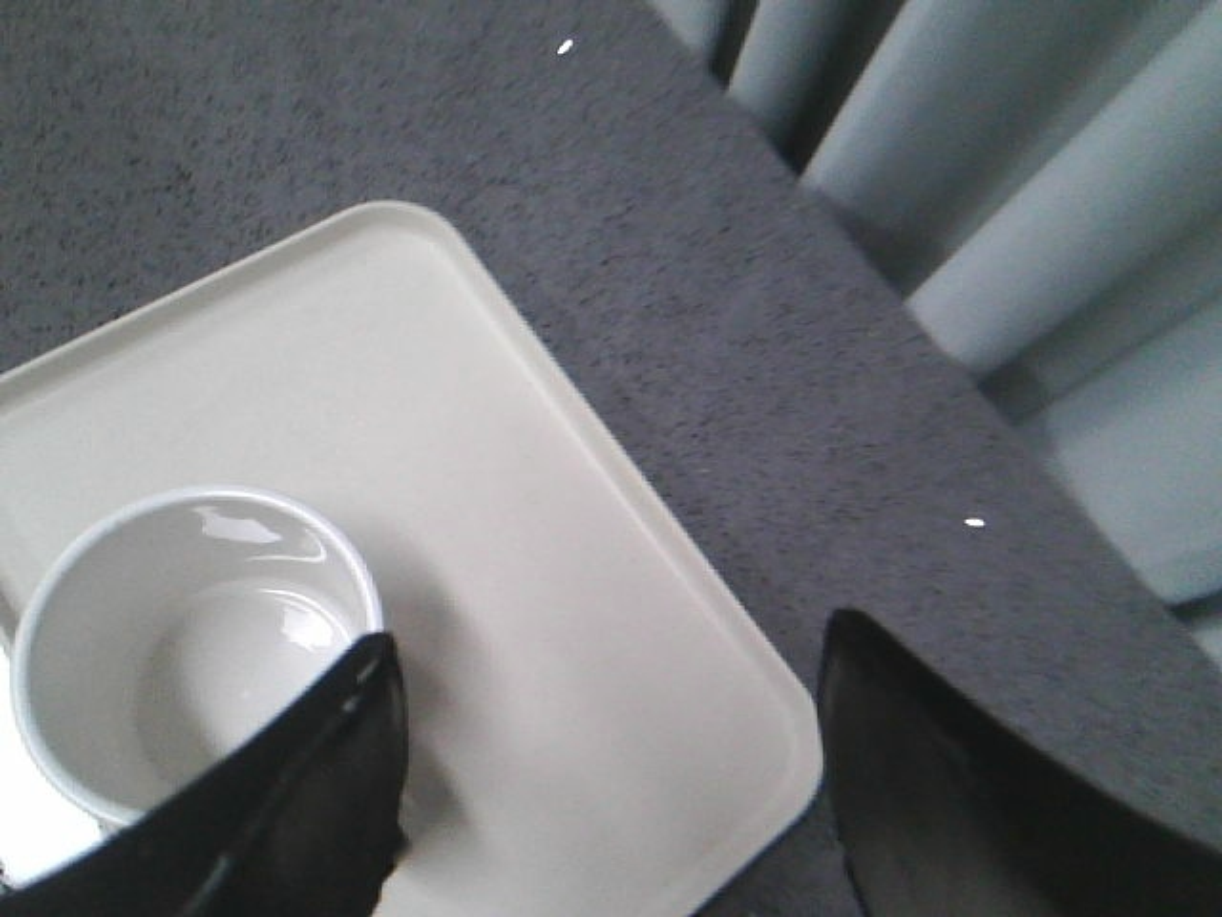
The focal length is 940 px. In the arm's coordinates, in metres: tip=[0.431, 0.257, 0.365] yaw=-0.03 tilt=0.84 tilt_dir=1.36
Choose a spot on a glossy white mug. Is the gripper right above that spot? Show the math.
Glossy white mug: pixel (188, 616)
Going straight down, the gripper lands at: (500, 837)
Gap right in the picture ≈ -0.111 m
Gap up in the picture ≈ 0.071 m
Picture right, in the arm's axes = (cos(yaw), sin(yaw)) = (cos(-0.03), sin(-0.03)) = (1.000, -0.030)
Picture up, in the arm's axes = (-sin(yaw), cos(yaw)) = (0.030, 1.000)
Move = gap right × picture right + gap up × picture up = -0.111 × (1.000, -0.030) + 0.071 × (0.030, 1.000) = (-0.109, 0.074) m
Target = tip + move = (0.431, 0.257) + (-0.109, 0.074) = (0.322, 0.331) m
Length of the move = √((-0.109)² + 0.074²) = 0.132 m
Lined up (within 0.02 m)? 0.132 ≥ 0.02, so no
